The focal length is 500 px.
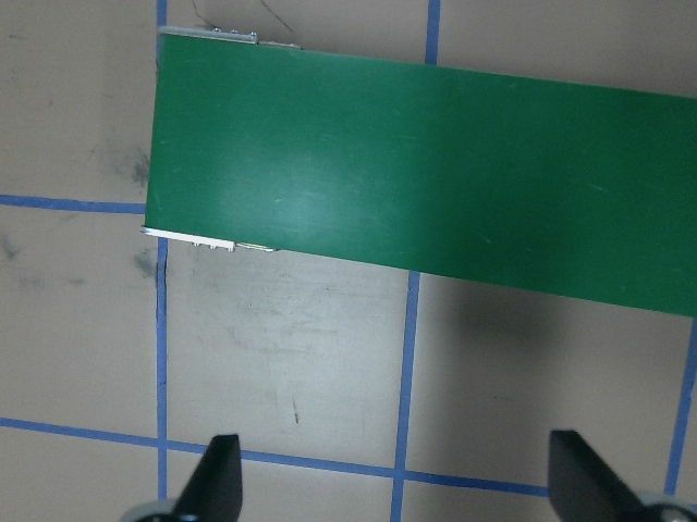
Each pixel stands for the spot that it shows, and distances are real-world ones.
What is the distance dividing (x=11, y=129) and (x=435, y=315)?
17.64 inches

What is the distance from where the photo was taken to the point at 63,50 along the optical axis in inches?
18.65

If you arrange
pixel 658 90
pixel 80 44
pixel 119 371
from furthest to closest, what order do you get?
1. pixel 119 371
2. pixel 80 44
3. pixel 658 90

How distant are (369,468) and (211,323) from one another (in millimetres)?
208

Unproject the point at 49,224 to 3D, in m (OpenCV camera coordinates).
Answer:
(-0.302, -0.035, 0.499)

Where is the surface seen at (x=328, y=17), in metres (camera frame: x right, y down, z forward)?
(-0.022, -0.211, 0.437)

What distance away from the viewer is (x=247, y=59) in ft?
1.25

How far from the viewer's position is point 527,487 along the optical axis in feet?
1.54

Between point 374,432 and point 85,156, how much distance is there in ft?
1.26

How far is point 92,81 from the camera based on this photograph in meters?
0.47

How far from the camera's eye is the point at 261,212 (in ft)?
1.29

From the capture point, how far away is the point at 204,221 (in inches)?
15.73

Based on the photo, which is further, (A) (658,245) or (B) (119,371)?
(B) (119,371)

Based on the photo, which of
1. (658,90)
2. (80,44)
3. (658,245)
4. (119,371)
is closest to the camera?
(658,245)

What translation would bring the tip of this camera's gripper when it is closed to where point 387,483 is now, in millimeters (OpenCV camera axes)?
(21, 158, 327)

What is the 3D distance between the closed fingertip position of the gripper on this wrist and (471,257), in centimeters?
23.5

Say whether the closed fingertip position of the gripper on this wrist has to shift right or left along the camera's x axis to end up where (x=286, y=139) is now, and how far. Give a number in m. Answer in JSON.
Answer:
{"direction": "left", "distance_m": 0.063}

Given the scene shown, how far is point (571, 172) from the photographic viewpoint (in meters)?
0.36

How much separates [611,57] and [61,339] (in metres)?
0.58

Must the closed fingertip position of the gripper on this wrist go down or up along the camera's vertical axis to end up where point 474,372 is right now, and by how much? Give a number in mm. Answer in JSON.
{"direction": "down", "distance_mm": 45}

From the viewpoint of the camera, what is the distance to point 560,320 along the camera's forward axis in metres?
0.45

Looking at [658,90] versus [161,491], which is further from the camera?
[161,491]

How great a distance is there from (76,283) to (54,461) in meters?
0.20

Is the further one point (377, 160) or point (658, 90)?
point (658, 90)

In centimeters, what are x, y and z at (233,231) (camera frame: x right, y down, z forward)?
(-9.4, -2.3, 39.7)

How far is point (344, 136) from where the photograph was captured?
1.246 feet

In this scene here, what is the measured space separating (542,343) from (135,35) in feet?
1.52
